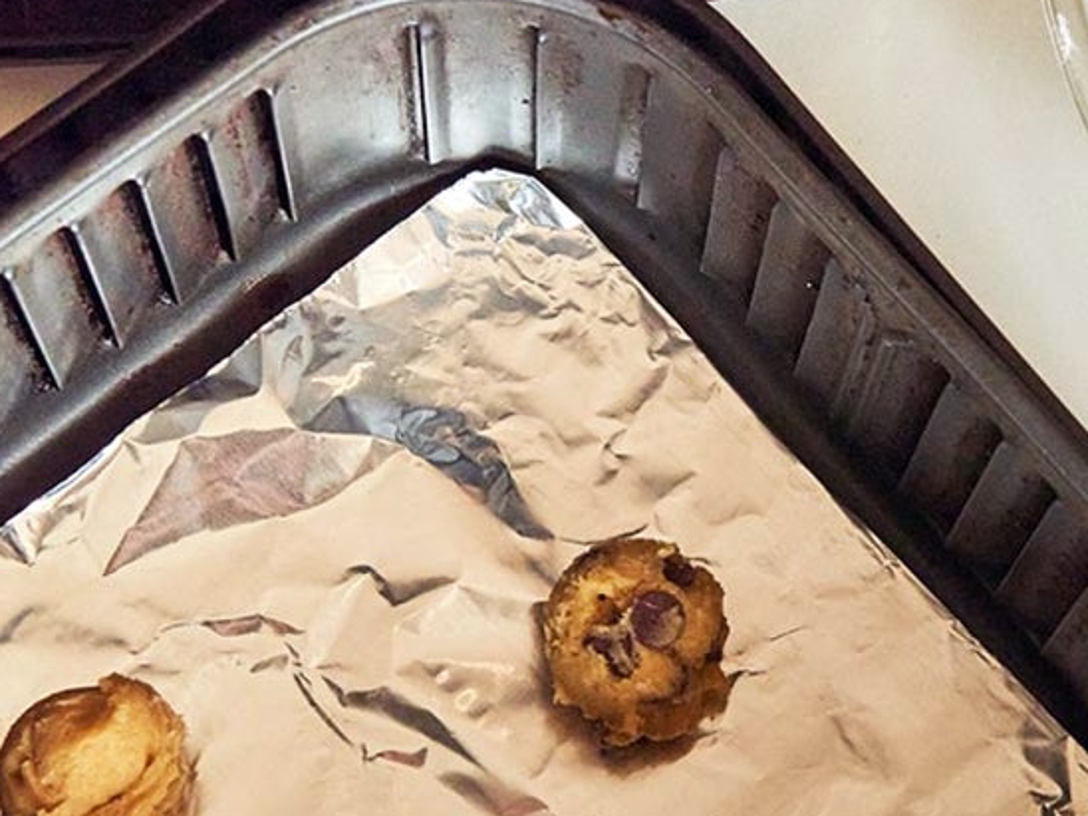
- grip width for the chocolate chip cookie dough near [636, 640]: 37 mm
- spatial distance the chocolate chip cookie dough near [636, 640] to the cookie dough ball near [96, 781]: 96 mm
